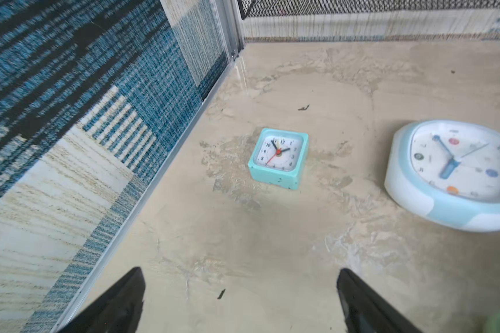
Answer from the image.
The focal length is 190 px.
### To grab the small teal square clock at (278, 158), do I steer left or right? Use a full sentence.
With respect to the fingers, the small teal square clock at (278, 158) is located on the right.

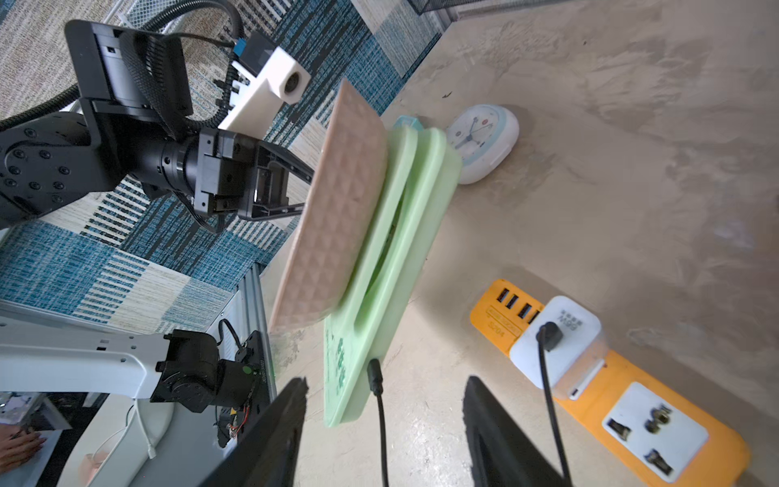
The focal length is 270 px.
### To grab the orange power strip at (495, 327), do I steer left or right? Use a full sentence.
With respect to the fingers, the orange power strip at (495, 327) is located on the right.

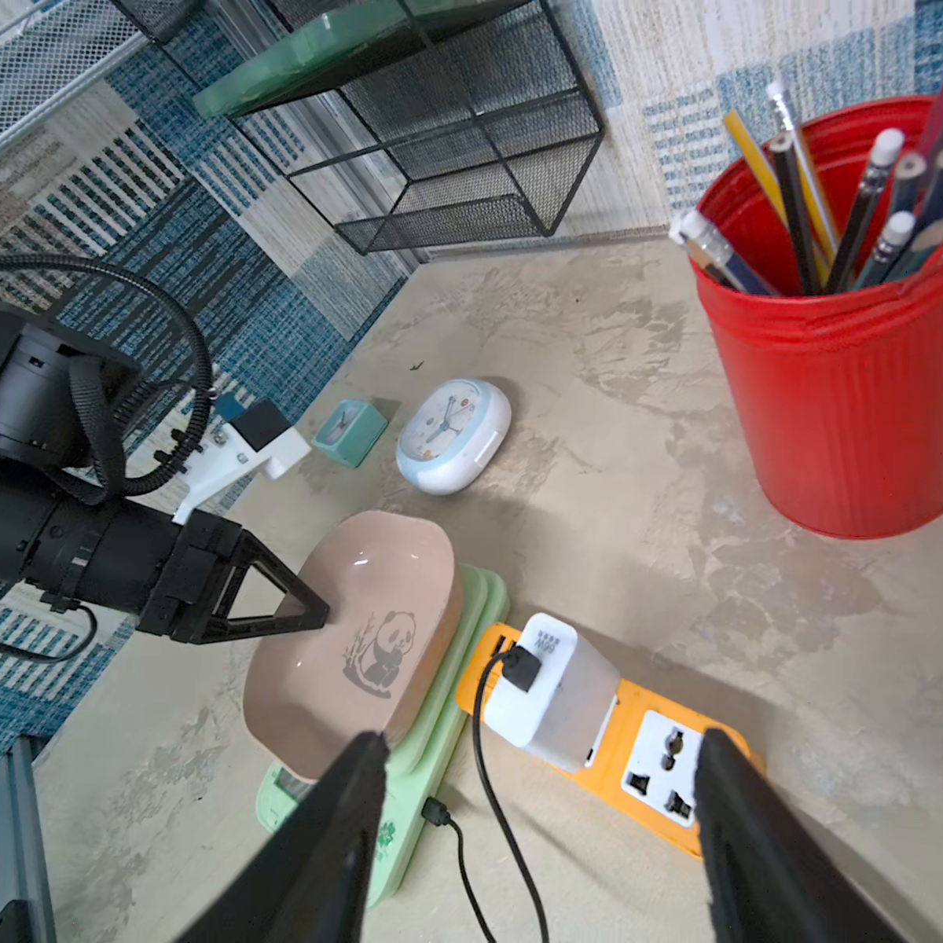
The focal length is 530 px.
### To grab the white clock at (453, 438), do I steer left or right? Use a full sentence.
With respect to the fingers, the white clock at (453, 438) is located on the left.

